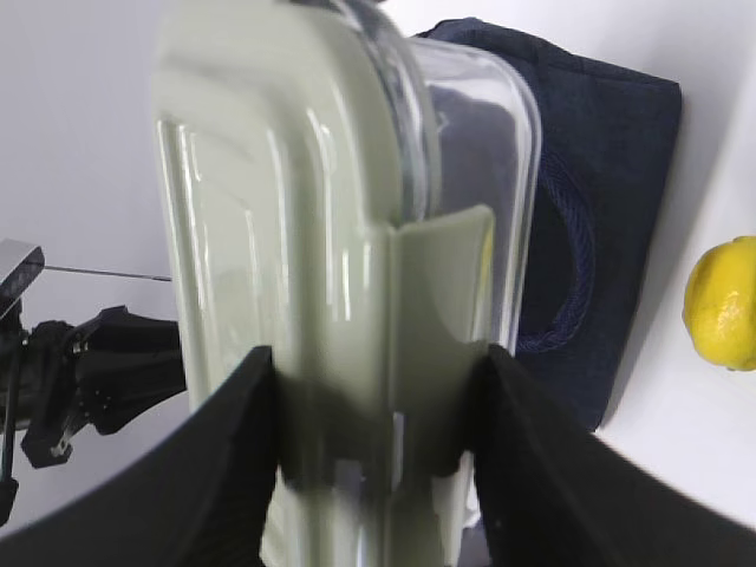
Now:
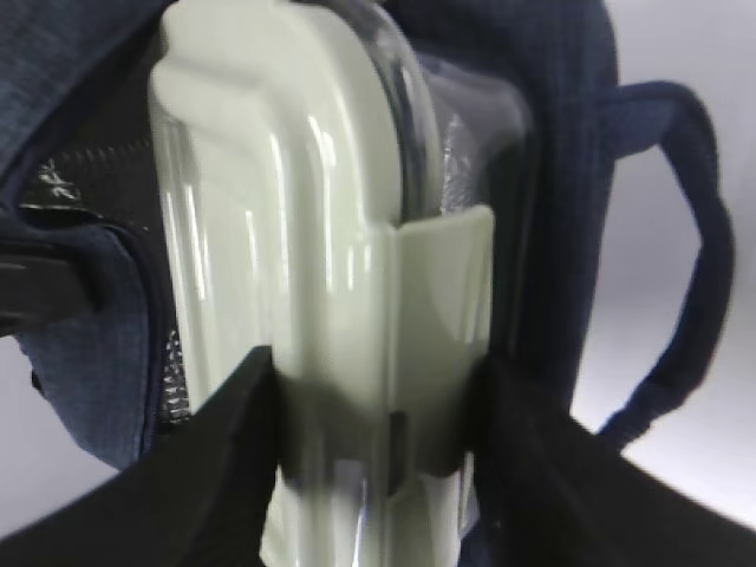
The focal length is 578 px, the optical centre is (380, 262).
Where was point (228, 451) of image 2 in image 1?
on the gripper
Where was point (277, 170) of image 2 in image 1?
moved
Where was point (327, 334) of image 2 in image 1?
moved
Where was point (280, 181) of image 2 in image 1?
moved
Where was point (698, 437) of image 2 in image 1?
[647, 403]
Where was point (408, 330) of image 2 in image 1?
moved
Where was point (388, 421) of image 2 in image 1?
moved
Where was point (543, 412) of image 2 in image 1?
on the gripper
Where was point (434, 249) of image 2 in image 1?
moved
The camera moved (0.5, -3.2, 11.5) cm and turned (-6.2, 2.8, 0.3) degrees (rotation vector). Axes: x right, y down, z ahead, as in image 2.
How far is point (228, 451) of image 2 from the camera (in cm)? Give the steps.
In image 1: it moves with the camera, so can't triangulate
Estimated depth ≈ 7.9 cm
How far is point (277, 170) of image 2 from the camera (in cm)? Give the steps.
In image 1: it moved, so can't triangulate
Estimated depth ≈ 9.3 cm
